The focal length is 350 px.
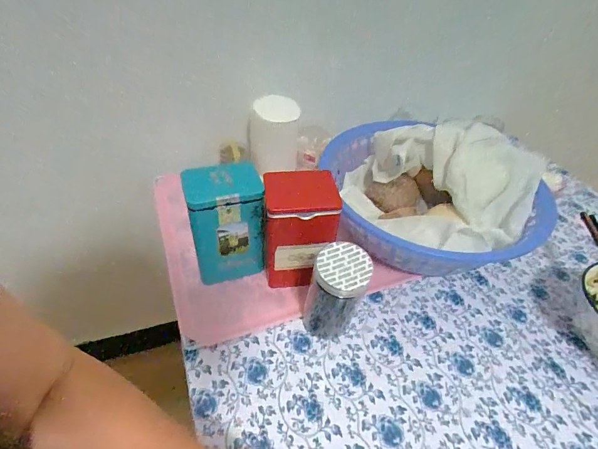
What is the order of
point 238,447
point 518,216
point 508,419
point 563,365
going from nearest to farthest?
1. point 238,447
2. point 508,419
3. point 563,365
4. point 518,216

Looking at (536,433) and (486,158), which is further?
(486,158)

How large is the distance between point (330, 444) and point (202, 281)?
241 mm

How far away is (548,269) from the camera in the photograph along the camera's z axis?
53.3cm

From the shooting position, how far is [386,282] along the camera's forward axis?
1.589 feet

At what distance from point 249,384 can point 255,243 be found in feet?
0.519

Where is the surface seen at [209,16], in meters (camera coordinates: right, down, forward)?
(-0.094, -0.218, 0.367)

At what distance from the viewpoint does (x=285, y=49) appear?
0.416m

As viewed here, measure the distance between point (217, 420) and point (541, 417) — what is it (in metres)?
0.340

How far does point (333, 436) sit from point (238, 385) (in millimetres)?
109

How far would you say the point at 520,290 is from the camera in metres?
0.498

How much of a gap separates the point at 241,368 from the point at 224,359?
22 millimetres

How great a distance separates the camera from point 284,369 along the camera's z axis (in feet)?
1.288

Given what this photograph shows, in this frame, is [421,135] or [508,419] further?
[421,135]

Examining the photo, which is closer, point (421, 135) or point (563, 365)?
point (563, 365)

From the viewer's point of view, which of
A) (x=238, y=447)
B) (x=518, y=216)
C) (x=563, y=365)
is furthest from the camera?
(x=518, y=216)

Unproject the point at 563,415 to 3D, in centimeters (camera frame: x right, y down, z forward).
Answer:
(28.4, 20.5, 37.7)

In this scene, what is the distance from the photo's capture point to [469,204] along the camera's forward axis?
52.2 centimetres

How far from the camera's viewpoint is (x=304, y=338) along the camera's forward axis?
42.0cm

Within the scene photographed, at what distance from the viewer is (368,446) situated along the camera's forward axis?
34.2 cm

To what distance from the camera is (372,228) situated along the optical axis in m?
0.411

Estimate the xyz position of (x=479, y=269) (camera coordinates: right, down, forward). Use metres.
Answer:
(0.261, 0.066, 0.508)

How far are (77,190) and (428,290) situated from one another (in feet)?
1.926
